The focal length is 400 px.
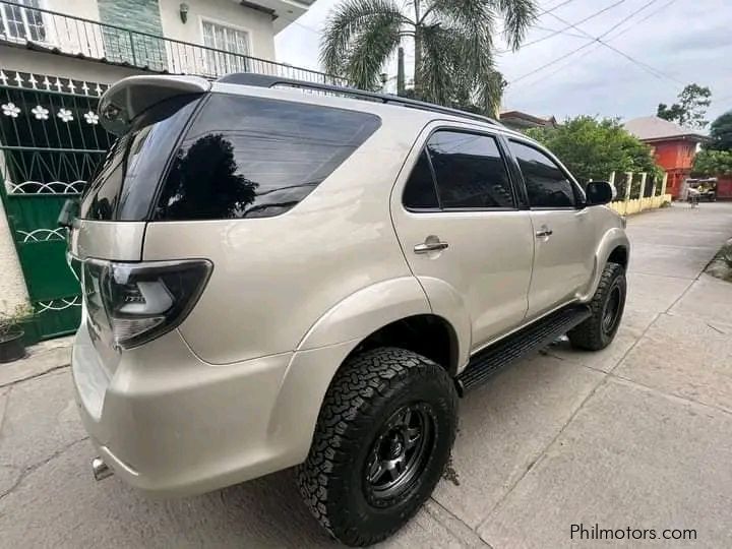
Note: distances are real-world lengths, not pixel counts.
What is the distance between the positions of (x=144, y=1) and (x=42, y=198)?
6.73 metres

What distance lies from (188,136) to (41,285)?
390cm

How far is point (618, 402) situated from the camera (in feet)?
8.59

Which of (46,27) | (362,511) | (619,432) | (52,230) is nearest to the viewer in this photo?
(362,511)

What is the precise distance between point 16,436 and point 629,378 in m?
4.15

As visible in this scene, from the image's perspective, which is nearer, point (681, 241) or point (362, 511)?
point (362, 511)

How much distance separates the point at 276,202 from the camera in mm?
1263

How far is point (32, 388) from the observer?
309 cm

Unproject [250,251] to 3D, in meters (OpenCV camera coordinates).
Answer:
(-0.34, -0.07, 1.18)

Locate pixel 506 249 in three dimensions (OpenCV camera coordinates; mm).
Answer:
(756, -134, 2133)

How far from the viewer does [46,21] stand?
722 centimetres

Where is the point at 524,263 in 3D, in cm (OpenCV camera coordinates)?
(91, -6, 228)

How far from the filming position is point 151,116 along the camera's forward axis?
4.54 feet

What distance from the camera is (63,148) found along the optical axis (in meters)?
3.98

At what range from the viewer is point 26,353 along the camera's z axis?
12.3ft

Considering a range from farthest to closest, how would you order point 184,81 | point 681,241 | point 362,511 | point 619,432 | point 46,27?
point 681,241
point 46,27
point 619,432
point 362,511
point 184,81

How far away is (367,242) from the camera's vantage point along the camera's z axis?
1.45 meters

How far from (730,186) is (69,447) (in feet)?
119

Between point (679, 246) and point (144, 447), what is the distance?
10543 millimetres

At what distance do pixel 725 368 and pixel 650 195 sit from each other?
62.7ft

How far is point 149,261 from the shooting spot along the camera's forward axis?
109cm

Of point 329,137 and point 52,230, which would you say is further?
point 52,230

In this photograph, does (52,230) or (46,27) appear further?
(46,27)
